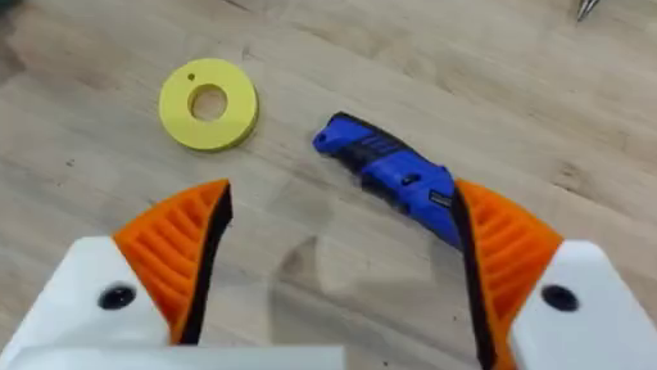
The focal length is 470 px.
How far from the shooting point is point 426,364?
41.7 centimetres

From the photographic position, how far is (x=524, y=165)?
452mm

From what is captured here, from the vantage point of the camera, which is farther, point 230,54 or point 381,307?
point 230,54

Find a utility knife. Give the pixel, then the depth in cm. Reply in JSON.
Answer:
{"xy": [392, 171], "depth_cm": 40.2}

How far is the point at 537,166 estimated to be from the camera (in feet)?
1.482

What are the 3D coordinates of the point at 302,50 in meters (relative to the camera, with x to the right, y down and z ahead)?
(-0.026, -0.134, 0.463)

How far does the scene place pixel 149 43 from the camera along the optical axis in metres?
0.458

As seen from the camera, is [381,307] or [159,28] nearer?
[381,307]

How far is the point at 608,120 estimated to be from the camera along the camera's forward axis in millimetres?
463

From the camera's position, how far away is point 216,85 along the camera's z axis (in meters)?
0.438

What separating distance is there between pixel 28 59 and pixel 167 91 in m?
0.147

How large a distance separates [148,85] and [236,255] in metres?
0.186

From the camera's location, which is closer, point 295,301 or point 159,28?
point 295,301

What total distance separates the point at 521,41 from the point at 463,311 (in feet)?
0.901

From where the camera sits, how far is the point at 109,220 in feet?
1.404

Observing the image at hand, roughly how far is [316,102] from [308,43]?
0.206ft

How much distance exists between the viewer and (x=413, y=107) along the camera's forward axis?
457mm

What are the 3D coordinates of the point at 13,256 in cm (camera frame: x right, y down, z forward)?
(-28.0, 6.3, 41.8)
